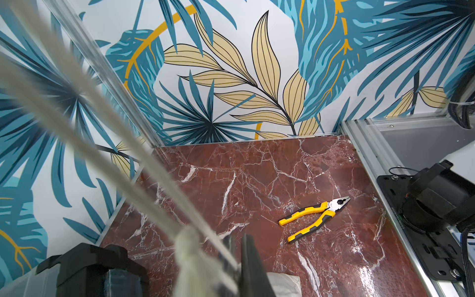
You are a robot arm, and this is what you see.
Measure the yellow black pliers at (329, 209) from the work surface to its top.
1.8 centimetres
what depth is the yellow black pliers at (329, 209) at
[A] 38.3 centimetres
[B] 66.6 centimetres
[A] 38.3 centimetres
